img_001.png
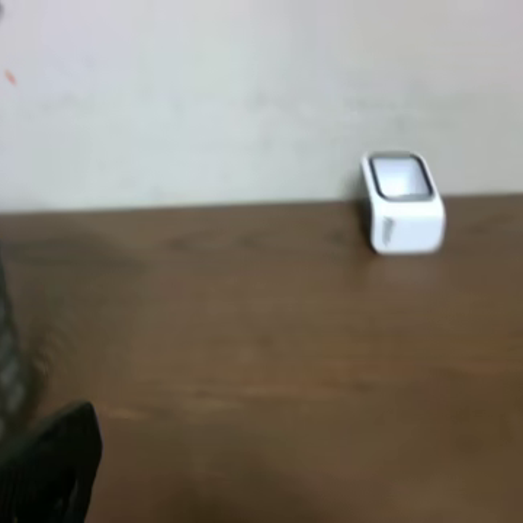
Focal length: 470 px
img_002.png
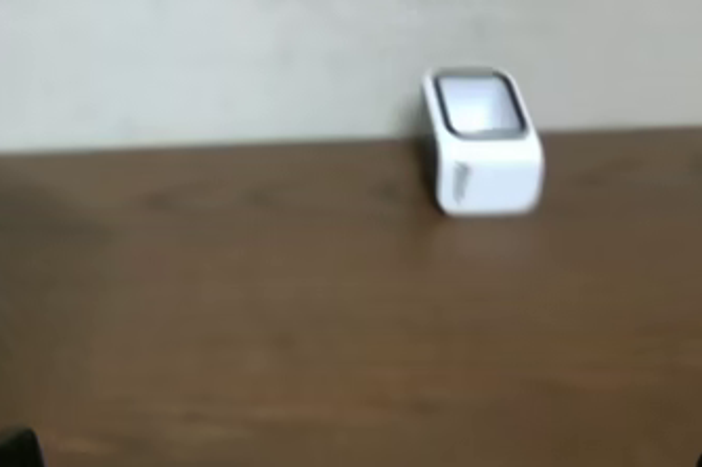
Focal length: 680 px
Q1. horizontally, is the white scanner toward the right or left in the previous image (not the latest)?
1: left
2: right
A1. 2

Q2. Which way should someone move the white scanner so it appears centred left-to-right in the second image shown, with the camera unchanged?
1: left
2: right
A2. 1

